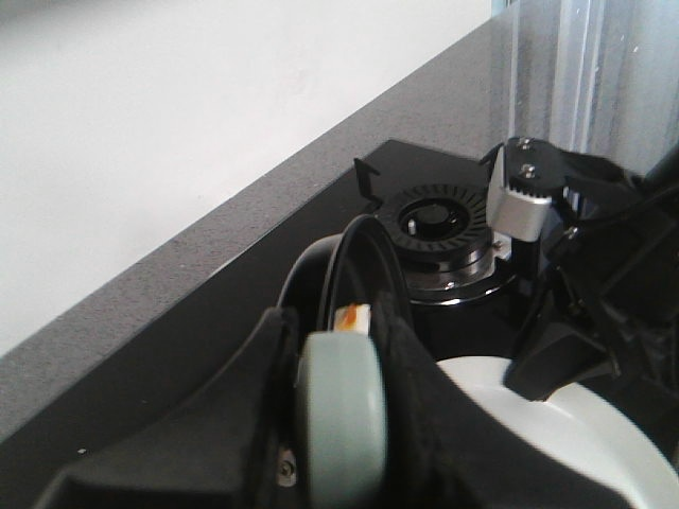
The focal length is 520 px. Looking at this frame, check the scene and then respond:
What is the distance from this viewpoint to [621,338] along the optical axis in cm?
23.4

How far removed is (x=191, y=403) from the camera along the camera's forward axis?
7.9 cm

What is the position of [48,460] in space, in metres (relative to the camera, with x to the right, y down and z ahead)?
(-0.230, 0.181, 0.413)

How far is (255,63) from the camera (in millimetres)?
624

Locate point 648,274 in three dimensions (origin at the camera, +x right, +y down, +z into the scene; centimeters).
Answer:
(14.3, 2.0, 24.3)

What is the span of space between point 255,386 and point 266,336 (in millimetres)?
24

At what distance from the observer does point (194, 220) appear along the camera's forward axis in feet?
2.081

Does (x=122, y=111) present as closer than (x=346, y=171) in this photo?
Yes

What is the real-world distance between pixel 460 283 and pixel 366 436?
395mm

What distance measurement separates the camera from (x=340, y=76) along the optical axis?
748 millimetres

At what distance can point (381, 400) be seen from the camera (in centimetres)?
8.9

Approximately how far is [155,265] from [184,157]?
0.127 meters

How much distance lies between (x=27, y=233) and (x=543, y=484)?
53.2 centimetres

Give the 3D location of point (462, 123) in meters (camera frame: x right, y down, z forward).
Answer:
(0.170, -0.150, 0.729)

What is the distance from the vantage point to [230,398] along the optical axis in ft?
0.263

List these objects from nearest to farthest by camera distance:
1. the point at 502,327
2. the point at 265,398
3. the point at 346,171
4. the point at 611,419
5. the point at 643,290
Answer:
the point at 265,398
the point at 643,290
the point at 611,419
the point at 502,327
the point at 346,171

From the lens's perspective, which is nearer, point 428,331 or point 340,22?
point 428,331

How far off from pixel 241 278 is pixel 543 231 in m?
0.360

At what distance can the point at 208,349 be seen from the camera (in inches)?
18.89

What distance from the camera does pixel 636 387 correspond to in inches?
8.74

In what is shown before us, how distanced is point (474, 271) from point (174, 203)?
0.347 metres

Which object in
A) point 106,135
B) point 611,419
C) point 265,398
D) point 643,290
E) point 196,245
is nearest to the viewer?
point 265,398

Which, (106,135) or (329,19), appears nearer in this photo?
(106,135)
